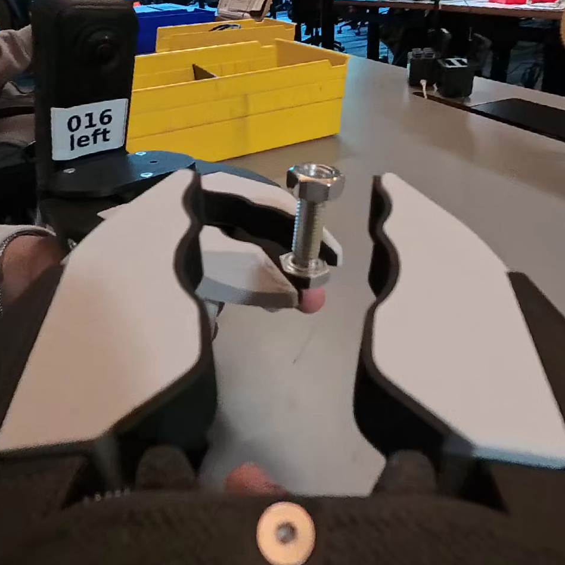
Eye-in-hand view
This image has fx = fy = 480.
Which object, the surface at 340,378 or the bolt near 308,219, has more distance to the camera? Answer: The surface at 340,378.
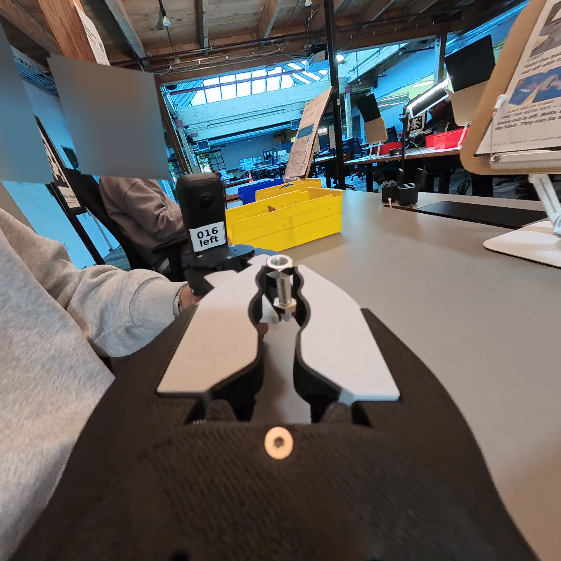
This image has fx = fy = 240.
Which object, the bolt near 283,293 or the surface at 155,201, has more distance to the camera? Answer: The surface at 155,201.
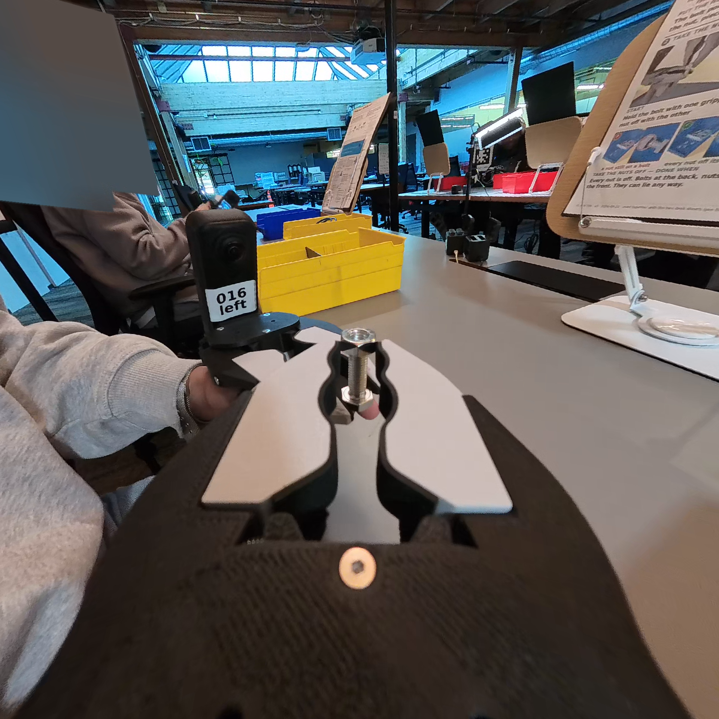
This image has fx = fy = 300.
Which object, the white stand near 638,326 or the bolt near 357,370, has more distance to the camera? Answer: The white stand.
